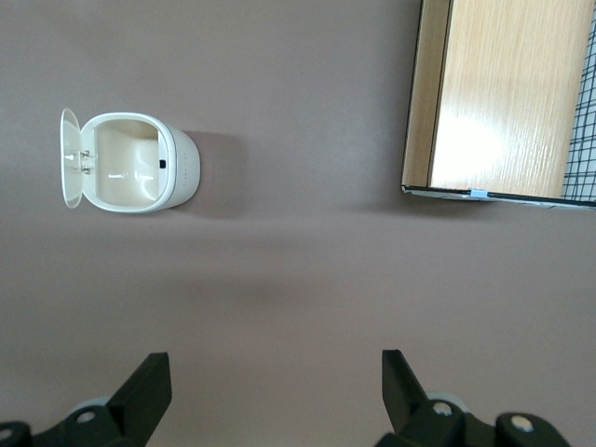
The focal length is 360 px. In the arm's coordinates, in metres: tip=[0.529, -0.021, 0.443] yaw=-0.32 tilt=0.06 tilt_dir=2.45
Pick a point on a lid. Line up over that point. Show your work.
Lid: at (70, 156)
Where the gripper would land: (313, 227)
Offset right in the image ≈ -0.294 m
Offset up in the image ≈ 0.110 m
Image right, in the arm's axes = (cos(yaw), sin(yaw)) = (cos(-0.32), sin(-0.32)) = (0.949, -0.315)
Image up, in the arm's axes = (-sin(yaw), cos(yaw)) = (0.315, 0.949)
Move = offset right × image right + offset up × image up = -0.294 × (0.949, -0.315) + 0.110 × (0.315, 0.949) = (-0.244, 0.197) m
Target = tip + move = (0.529, -0.021) + (-0.244, 0.197) = (0.285, 0.176) m
Distance to move = √((-0.244)² + 0.197²) = 0.314 m
Already lined up (within 0.02 m)? 0.314 ≥ 0.02, so no
